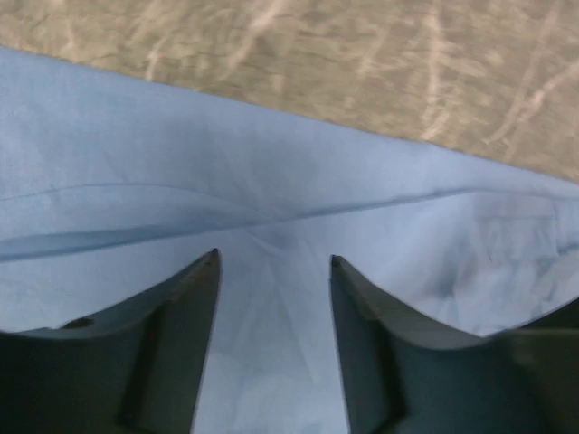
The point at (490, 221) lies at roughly 32.8cm from the camera.
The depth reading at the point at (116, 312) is 8.4cm.
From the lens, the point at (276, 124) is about 21.2cm away.
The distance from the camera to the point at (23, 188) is 16.8cm.
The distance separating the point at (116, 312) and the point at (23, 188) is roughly 12.5cm.
